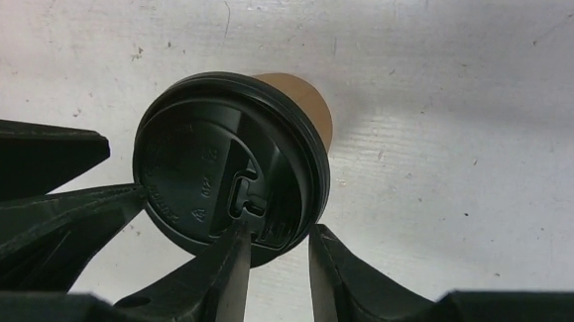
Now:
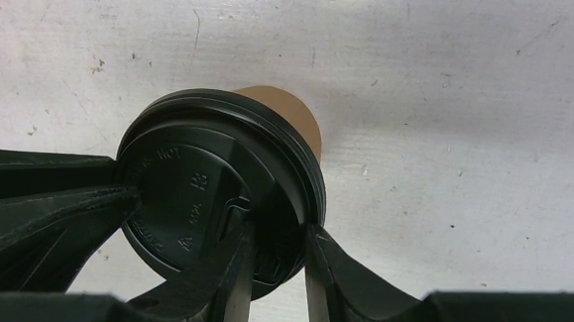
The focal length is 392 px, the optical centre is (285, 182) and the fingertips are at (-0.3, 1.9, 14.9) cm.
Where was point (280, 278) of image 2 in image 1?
[284, 244]
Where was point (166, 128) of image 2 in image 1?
[182, 104]
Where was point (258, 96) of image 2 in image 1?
[271, 80]
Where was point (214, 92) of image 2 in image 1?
[231, 75]
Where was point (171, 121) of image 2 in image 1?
[187, 98]
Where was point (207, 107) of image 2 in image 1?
[221, 86]
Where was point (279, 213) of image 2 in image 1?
[283, 183]
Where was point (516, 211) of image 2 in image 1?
[531, 201]
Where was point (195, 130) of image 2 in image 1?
[208, 106]
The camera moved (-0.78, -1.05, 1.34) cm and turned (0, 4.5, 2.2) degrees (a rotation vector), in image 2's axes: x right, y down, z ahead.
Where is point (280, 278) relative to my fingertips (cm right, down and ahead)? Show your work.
Match in image 1: (284, 244)
Lens distortion: small
Corrected for the turn = (284, 244) rotated by (0, -4.5, -2.2) degrees = (256, 245)
Disparity in y = 245 - 278 = -33 px
Pixels from centre = 245 - 182 = 63 px
Depth = (focal length * move down - pixels from centre * move ahead) / disparity = (392 * (-1.05) - 63 * 1.34) / (-33) = (-411.6 - 84.42) / (-33) = -496.02 / (-33) = 15.0 cm
Right of the camera = (x - centre x) * depth / focal length = (280 - 285) * 15.0 / 392 = -0.2 cm
Down from the camera = (y - centre y) * depth / focal length = (278 - 182) * 15.0 / 392 = 3.7 cm
From the fingertips = (right, down, depth) - fingertips = (-0.2, 3.7, 15.0) - (-0.3, 1.9, 14.9) = (0.1, 1.8, 0.1) cm
Is that point where the fingertips would close? maybe
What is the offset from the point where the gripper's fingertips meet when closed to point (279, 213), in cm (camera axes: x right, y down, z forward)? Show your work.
Match in image 1: (283, 183)
Lens distortion: small
Corrected for the turn = (283, 183) rotated by (0, -4.5, -2.2) degrees = (252, 184)
Disparity in y = 184 - 213 = -29 px
Pixels from centre = 184 - 182 = 2 px
Depth = (focal length * move down - pixels from centre * move ahead) / disparity = (392 * (-1.05) - 2 * 1.34) / (-29) = (-411.6 - 2.68) / (-29) = -414.28 / (-29) = 14.3 cm
Right of the camera = (x - centre x) * depth / focal length = (279 - 285) * 14.3 / 392 = -0.2 cm
Down from the camera = (y - centre y) * depth / focal length = (213 - 182) * 14.3 / 392 = 1.1 cm
From the fingertips = (right, down, depth) - fingertips = (-0.2, 1.1, 14.3) - (-0.3, 1.9, 14.9) = (0.1, -0.8, -0.6) cm
Is that point where the fingertips would close? yes
